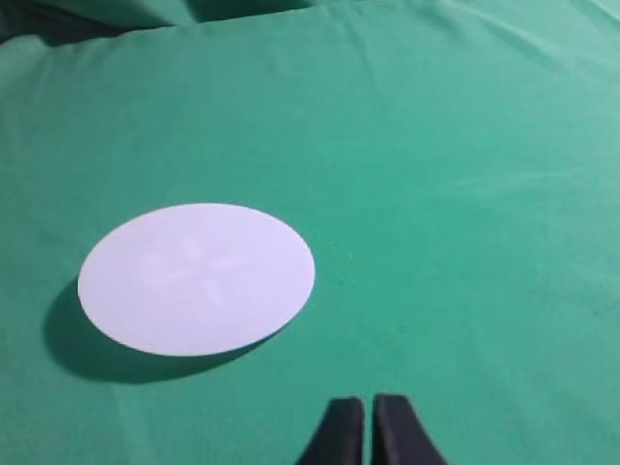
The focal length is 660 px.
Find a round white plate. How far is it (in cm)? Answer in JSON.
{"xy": [192, 278], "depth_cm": 33.9}
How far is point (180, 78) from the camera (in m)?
0.551
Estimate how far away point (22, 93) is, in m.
0.548
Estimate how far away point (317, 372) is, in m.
0.294
